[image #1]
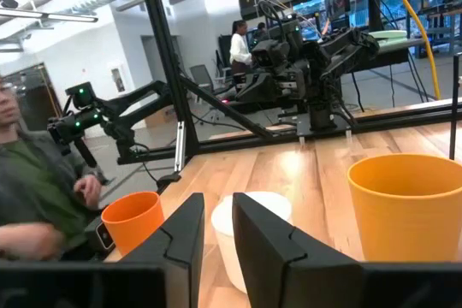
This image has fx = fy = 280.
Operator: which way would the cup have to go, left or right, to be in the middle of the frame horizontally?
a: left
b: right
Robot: b
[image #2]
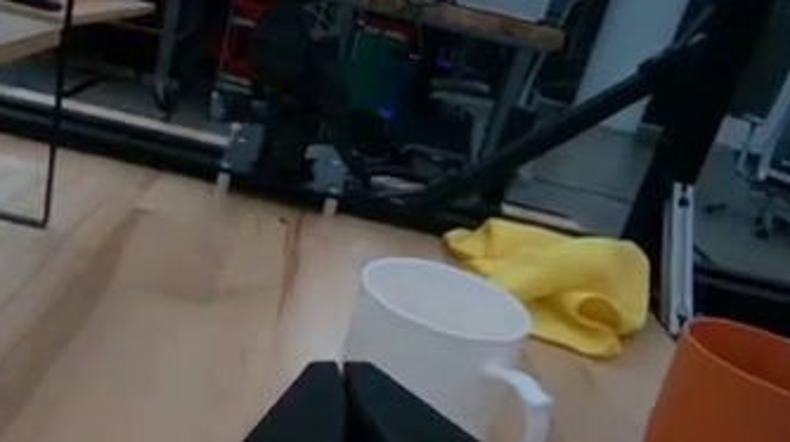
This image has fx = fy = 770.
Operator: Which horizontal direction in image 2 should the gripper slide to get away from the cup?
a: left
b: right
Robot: a
